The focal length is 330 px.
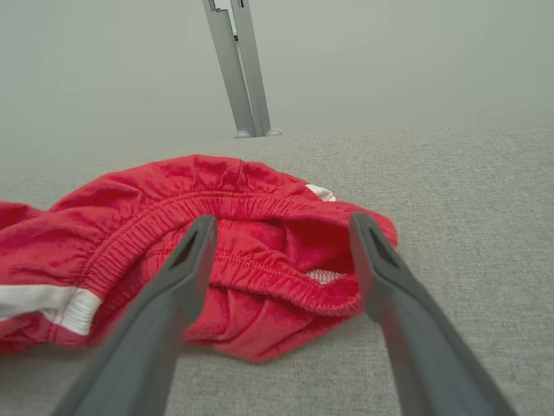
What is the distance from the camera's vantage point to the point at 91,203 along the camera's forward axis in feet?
0.611

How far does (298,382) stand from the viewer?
156 millimetres

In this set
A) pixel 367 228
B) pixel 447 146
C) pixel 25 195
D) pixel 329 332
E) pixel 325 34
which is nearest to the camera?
pixel 367 228

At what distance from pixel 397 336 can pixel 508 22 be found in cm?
63.1

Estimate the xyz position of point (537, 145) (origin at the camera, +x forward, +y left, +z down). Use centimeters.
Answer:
(28.1, -22.1, -5.3)

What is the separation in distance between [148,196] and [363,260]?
0.141m

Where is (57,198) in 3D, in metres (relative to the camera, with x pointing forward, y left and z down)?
(0.326, 0.218, -0.009)

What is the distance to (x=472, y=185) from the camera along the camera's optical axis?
24.6 centimetres

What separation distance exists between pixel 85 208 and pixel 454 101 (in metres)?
0.620

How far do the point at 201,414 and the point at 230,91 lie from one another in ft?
1.955

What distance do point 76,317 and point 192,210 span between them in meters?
0.078

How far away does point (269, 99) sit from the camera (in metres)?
0.642

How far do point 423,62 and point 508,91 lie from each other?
0.518 feet

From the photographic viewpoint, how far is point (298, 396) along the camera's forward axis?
0.496 feet

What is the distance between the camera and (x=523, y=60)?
535 millimetres

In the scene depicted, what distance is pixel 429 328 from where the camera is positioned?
0.069 metres

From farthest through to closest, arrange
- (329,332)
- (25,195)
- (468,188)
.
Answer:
1. (25,195)
2. (468,188)
3. (329,332)

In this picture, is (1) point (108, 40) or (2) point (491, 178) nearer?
(2) point (491, 178)

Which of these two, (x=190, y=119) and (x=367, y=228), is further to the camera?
(x=190, y=119)

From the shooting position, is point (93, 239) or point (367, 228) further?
point (93, 239)

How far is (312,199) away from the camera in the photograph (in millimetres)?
196

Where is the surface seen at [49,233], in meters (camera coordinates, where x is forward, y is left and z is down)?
(0.169, 0.118, 0.013)

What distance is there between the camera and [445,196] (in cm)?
24.0
